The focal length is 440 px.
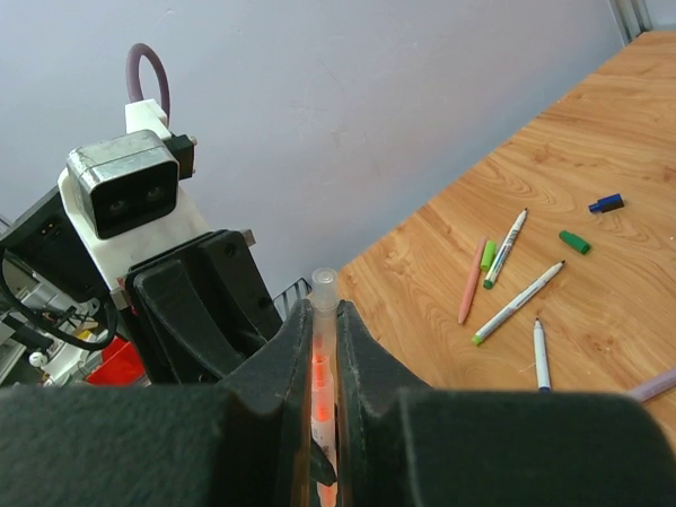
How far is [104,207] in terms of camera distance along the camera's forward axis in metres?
0.19

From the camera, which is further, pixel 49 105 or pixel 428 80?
pixel 428 80

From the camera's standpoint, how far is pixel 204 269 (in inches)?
8.72

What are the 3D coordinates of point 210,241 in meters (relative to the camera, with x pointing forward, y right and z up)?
(0.219, -0.064, 0.006)

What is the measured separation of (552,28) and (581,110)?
174 mm

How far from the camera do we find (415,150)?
0.78 meters

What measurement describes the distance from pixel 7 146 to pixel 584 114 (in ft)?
2.84

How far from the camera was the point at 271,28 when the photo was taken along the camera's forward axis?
2.140ft

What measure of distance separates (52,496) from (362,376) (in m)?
0.06

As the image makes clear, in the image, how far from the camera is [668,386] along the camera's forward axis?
13.20 inches

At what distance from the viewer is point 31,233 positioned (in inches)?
9.42

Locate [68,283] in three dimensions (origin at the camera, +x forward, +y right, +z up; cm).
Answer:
(25.6, -16.0, -1.8)

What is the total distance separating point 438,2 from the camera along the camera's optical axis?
2.245 ft

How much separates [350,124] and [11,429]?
0.74 meters

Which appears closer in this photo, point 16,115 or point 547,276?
point 547,276

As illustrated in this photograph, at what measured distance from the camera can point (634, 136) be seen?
557mm

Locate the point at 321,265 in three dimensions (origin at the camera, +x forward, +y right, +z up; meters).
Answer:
(0.842, -0.033, -0.024)

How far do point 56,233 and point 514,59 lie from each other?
75.1 cm

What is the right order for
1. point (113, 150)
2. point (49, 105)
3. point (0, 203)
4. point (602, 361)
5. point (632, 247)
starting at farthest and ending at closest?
point (0, 203)
point (49, 105)
point (632, 247)
point (602, 361)
point (113, 150)

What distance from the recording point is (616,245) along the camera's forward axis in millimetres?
459

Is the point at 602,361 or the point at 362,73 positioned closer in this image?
the point at 602,361

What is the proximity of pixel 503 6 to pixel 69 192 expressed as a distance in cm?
74.1

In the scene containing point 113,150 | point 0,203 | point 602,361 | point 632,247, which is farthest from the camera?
point 0,203
